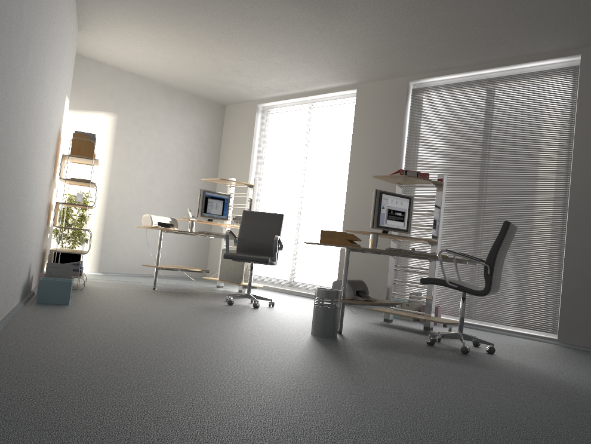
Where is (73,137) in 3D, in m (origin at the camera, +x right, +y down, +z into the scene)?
(-2.37, -0.90, 5.65)

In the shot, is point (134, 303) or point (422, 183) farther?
point (422, 183)

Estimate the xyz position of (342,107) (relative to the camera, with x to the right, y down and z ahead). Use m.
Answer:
(0.68, -1.64, 7.64)

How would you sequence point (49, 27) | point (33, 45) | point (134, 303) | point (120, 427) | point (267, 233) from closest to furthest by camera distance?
point (120, 427) → point (33, 45) → point (49, 27) → point (134, 303) → point (267, 233)

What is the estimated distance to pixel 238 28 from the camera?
19.1 ft

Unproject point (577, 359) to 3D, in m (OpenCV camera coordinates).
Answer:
(2.34, 1.14, 4.39)

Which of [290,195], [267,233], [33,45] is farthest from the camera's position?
[290,195]

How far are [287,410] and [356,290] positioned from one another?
8.14 feet

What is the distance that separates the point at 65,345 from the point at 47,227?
3.06 metres

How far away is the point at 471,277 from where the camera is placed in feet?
19.5

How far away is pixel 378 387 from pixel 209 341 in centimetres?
124

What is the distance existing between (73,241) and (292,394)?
5362 millimetres

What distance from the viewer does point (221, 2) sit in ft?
17.1

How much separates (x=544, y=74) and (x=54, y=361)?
541 centimetres

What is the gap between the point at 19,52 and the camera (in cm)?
277

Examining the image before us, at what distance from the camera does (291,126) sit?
830 centimetres

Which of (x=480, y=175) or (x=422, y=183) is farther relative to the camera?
(x=480, y=175)

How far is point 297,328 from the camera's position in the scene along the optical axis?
14.6ft

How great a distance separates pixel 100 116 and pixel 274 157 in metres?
2.65

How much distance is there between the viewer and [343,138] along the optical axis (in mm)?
7441

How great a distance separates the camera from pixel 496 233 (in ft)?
19.1

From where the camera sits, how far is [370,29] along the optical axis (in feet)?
17.9

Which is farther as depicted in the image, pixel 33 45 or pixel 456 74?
pixel 456 74
